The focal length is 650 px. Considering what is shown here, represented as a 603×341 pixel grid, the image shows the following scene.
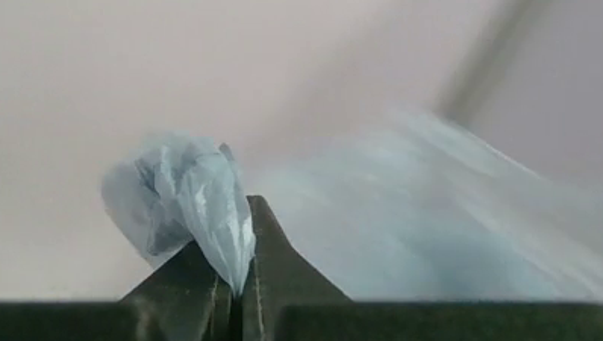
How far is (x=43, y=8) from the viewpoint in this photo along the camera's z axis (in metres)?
0.527

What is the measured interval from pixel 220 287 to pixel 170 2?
21.04 inches

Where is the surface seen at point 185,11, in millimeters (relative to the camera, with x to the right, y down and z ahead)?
(-110, -150, 598)

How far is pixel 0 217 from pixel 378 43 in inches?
17.74

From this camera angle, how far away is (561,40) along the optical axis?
79.4 cm

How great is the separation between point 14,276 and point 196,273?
65.8cm

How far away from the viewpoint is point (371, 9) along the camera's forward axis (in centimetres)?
71.8

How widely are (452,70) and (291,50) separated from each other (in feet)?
0.882

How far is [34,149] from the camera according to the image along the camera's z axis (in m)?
0.602

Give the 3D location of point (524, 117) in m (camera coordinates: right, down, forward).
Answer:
(0.276, -0.067, 0.828)

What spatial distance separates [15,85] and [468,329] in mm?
588

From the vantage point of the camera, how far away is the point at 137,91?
0.624 m

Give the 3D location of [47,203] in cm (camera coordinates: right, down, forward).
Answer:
(-25.8, 3.4, 64.7)

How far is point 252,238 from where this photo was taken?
11.4 cm

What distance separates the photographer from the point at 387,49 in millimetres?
772

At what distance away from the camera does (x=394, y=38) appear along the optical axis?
76.6 centimetres

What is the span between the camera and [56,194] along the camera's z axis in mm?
646

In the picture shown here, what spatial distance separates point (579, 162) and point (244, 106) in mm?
399
